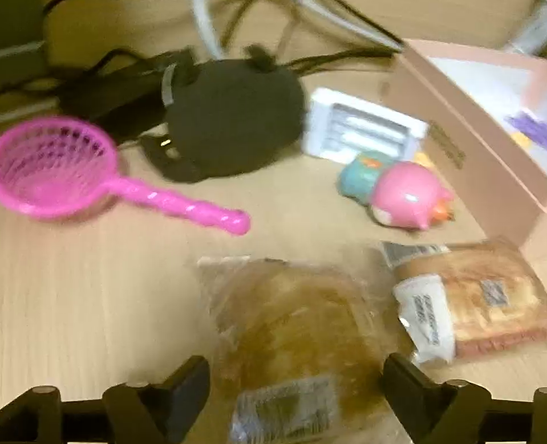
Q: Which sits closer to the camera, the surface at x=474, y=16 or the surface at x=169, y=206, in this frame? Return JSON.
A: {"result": "surface at x=169, y=206"}
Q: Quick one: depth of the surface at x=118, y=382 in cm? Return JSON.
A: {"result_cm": 17.6}
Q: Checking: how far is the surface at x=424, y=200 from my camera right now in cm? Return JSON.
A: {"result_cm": 23.8}
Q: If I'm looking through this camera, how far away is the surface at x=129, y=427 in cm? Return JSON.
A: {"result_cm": 7.5}
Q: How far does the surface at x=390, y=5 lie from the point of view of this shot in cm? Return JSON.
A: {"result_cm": 36.9}
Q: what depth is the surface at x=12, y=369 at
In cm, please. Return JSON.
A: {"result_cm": 17.2}
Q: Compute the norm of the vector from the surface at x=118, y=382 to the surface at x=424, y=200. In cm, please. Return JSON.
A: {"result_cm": 19.1}
